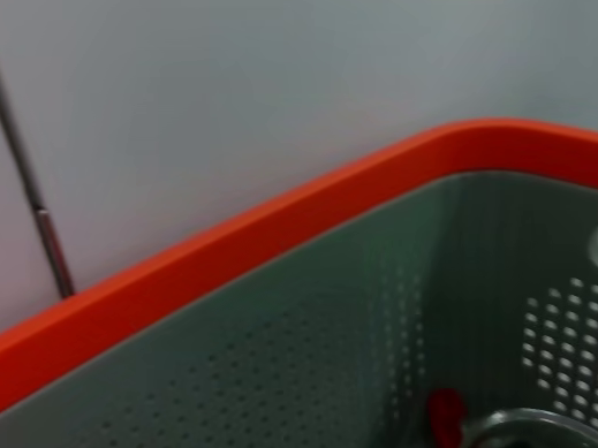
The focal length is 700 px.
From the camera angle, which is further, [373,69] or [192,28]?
[373,69]

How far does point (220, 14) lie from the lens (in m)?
0.27

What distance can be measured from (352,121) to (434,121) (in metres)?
0.06

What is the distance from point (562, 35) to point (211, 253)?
275mm

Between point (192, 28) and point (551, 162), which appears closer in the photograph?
point (192, 28)

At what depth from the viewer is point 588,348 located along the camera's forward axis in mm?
358

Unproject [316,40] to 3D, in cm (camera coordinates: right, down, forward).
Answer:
(0.7, -8.0, 30.6)

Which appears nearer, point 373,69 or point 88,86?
point 88,86

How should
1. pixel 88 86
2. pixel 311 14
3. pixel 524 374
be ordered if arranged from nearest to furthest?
pixel 88 86
pixel 311 14
pixel 524 374

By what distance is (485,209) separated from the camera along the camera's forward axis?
0.36m

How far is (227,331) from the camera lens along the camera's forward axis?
29.6cm

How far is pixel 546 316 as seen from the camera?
1.204ft

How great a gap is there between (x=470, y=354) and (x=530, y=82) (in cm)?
16.5

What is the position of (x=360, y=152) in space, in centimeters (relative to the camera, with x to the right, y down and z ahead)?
(3.0, -3.6, 35.0)

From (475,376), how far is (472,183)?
0.12m

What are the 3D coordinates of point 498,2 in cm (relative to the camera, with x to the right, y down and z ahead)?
(10.5, -11.7, 37.8)

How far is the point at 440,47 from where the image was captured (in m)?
0.36

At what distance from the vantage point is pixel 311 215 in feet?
1.00

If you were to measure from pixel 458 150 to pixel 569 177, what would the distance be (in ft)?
0.17

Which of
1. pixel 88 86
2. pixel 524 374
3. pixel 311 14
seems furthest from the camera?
pixel 524 374

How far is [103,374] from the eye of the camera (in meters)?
0.26

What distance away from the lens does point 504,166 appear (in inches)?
13.67

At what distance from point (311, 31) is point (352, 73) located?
0.03 m
